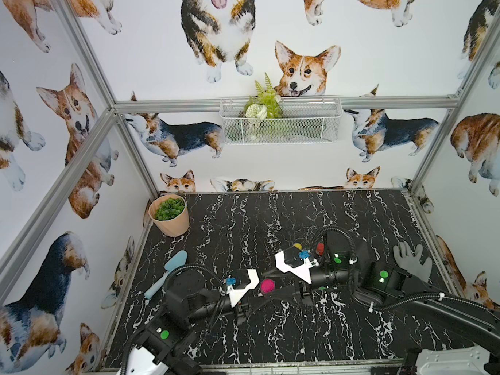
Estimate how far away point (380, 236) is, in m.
1.080
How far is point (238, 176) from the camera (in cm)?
121.9
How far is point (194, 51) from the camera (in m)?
0.839
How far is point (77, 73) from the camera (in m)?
0.791
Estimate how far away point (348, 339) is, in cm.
83.7
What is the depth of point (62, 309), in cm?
70.1
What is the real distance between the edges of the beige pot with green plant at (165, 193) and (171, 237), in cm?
17.6
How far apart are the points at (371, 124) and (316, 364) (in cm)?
86.5
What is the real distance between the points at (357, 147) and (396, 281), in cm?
74.6
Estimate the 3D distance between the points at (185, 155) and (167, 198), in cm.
20.3
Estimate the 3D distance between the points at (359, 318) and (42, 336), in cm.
85.3
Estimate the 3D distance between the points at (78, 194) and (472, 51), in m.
1.259
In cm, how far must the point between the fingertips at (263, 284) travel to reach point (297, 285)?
8.9
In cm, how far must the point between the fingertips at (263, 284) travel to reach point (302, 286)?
9.7
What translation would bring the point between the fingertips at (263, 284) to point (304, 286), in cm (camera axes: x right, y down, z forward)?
8.4, -0.8, -5.4
